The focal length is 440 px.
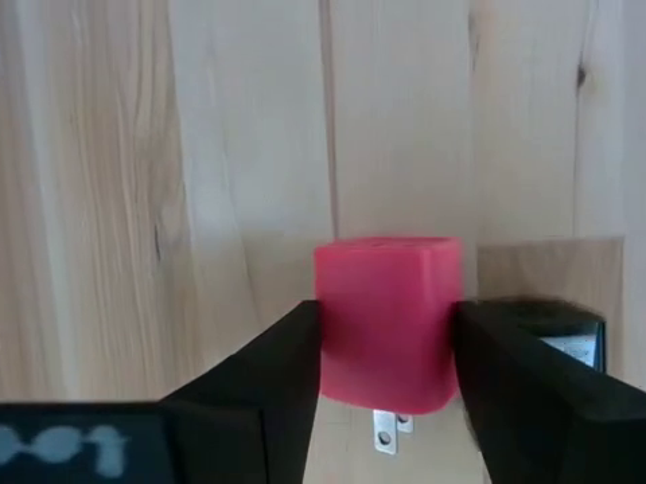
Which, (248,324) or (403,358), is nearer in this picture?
(403,358)

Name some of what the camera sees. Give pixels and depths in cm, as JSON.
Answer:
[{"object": "small red-pink block", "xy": [388, 338], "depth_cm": 9.7}]

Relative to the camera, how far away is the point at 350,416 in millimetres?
123

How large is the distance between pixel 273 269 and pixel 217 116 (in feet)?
0.140

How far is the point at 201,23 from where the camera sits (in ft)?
0.367

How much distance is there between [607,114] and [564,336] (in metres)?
0.061

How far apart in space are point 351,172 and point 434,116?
0.084 feet

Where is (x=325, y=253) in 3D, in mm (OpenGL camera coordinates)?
(1, -3, -102)

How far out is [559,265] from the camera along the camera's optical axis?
114 millimetres

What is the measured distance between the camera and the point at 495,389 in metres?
0.078

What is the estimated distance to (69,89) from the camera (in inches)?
4.57

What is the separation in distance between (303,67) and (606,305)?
0.104 metres

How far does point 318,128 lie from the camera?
113 mm

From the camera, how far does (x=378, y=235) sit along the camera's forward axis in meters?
0.116

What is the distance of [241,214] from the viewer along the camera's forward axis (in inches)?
4.63

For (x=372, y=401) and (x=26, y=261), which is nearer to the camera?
(x=372, y=401)

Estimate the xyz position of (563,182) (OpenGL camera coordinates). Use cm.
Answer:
(6.4, 1.6, -11.1)
